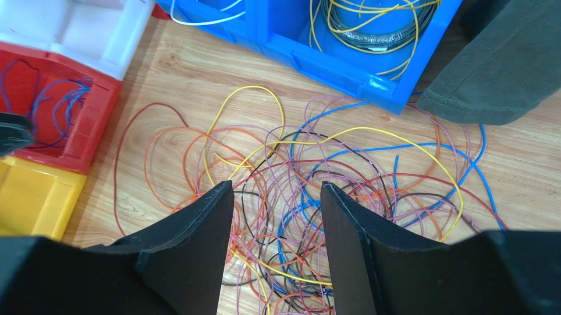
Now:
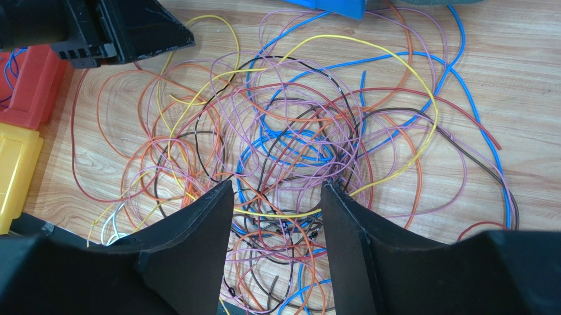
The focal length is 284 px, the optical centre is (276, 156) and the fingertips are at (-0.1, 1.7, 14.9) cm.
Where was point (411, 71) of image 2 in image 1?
[438, 162]
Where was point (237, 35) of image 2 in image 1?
[282, 107]
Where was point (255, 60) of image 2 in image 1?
[298, 133]
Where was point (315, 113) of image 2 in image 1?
[353, 188]
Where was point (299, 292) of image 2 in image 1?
out of view
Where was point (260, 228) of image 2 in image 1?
[300, 289]
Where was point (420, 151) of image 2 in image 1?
[447, 233]
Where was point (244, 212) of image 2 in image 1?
[285, 274]
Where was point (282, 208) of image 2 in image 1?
[321, 273]
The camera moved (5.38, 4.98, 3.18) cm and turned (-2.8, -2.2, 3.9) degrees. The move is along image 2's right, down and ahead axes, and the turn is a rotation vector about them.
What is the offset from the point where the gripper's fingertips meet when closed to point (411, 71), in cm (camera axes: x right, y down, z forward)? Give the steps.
Match in image 1: (438, 162)
Lens distortion: small
With the camera's turn undone = (438, 162) rotated by (2.8, 2.2, -3.9) degrees = (453, 136)
Parallax in y = 136 - 71 = 65 px
Pixels from centre = 136 - 156 = -20 px
Depth = (focal length * move down - pixels from centre * move ahead) / parallax = (284 * 4.98 - (-20) * 3.18) / 65 = (1414.32 - (-63.6)) / 65 = 1477.92 / 65 = 22.7 cm
Right of the camera = (x - centre x) * depth / focal length = (411 - 276) * 22.7 / 284 = 10.8 cm
Down from the camera = (y - centre y) * depth / focal length = (71 - 156) * 22.7 / 284 = -6.8 cm
Offset = (right, down, depth) - fingertips = (10.8, -6.8, 22.7) - (-0.1, 1.7, 14.9) = (10.9, -8.5, 7.8) cm
Between the fingers? no
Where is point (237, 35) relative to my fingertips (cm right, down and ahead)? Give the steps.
Match in image 1: (282, 107)
Lens distortion: small
With the camera's turn undone = (282, 107) rotated by (2.8, 2.2, -3.9) degrees = (289, 92)
Parallax in y = 92 - 35 = 57 px
Pixels from centre = 92 - 156 = -64 px
Depth = (focal length * move down - pixels from centre * move ahead) / parallax = (284 * 4.98 - (-64) * 3.18) / 57 = (1414.32 - (-203.52)) / 57 = 1617.84 / 57 = 28.4 cm
Right of the camera: about -4.0 cm
Down from the camera: about -12.2 cm
Offset = (right, down, depth) - fingertips = (-4.0, -12.2, 28.4) - (-0.1, 1.7, 14.9) = (-3.9, -13.9, 13.5) cm
Between the fingers? no
